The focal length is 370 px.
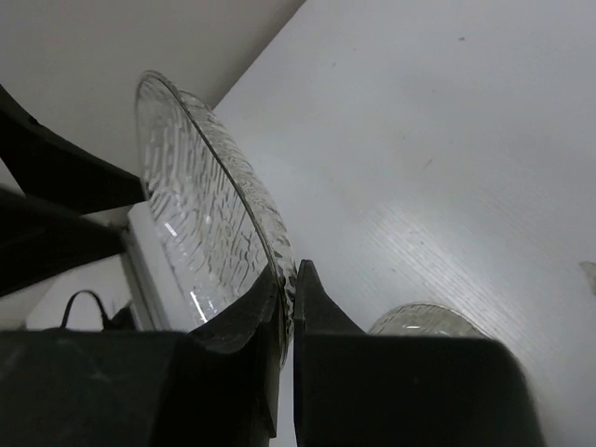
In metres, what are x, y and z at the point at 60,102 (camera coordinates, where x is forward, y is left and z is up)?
(0.512, 0.348, 0.167)

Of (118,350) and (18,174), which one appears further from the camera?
(18,174)

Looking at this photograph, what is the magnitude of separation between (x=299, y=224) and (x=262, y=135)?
6.55 inches

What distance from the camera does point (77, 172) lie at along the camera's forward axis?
0.747 feet

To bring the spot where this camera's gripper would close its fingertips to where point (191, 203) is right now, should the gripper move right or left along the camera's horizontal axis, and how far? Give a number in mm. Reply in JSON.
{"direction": "left", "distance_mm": 57}

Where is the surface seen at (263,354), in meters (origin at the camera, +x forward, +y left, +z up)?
(0.059, 0.007, -0.022)

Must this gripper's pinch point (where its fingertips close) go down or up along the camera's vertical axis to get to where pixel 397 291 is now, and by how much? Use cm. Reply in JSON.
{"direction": "down", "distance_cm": 4.9}

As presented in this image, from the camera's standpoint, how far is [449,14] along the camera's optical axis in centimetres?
42.8

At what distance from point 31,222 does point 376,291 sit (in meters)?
0.287

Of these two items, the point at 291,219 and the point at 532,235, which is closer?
the point at 532,235

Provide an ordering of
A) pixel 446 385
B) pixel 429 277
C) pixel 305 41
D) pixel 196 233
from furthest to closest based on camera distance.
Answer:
1. pixel 305 41
2. pixel 429 277
3. pixel 196 233
4. pixel 446 385

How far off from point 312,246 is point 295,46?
1.078 feet

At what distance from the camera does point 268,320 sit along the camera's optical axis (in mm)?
84

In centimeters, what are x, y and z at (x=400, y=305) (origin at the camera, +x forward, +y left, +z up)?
(34.7, -9.0, -8.1)

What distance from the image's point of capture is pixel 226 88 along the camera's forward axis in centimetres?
62.4

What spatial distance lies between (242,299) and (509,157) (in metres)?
0.328

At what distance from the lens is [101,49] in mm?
498

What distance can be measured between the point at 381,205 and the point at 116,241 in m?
0.272

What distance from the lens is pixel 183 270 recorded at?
222 mm

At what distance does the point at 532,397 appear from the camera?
0.895 feet

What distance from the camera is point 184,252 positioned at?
0.714 feet

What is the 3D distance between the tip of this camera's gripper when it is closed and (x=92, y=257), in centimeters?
11.3

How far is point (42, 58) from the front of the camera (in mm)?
470

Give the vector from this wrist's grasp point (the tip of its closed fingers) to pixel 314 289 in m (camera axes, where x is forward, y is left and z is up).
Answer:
(-0.042, -0.008, -0.001)

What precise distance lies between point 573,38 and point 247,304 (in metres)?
0.415

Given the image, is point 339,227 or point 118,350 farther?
point 339,227

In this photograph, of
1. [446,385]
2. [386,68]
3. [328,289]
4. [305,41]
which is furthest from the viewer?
[305,41]
